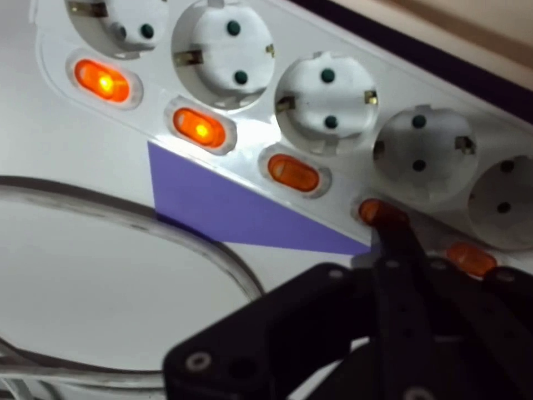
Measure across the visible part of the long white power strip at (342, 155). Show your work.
Real span ~ 7.2 cm
Edge pixels: (312, 218), (391, 54)
Span in pixels = sqrt((391 - 312)**2 + (218 - 54)**2) = 182 px
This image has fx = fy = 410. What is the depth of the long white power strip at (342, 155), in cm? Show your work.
Depth = focal length * real span / span in pixels = 410 * 7.2 / 182 = 16.2 cm
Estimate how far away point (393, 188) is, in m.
0.165
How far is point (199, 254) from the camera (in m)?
0.223
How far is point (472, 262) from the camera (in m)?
0.171
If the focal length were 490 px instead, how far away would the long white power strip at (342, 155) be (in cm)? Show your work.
Depth = focal length * real span / span in pixels = 490 * 7.2 / 182 = 19.4 cm
